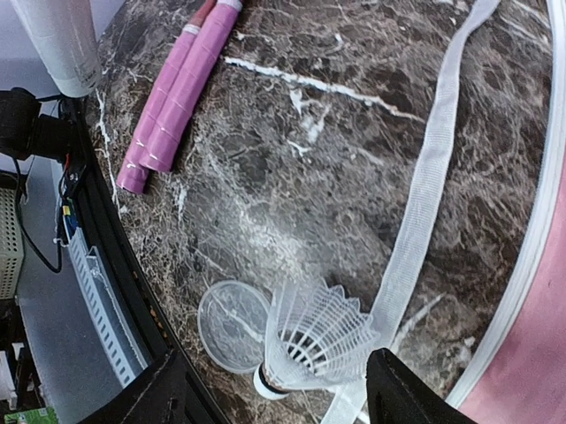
- If I nudge the white shuttlecock closer to the long white tube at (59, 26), which way does it travel in the photo, right or left?
- Left
- Reading this photo left to right like a line of text, which comes first, the white shuttlecock or the long white tube?
- The long white tube
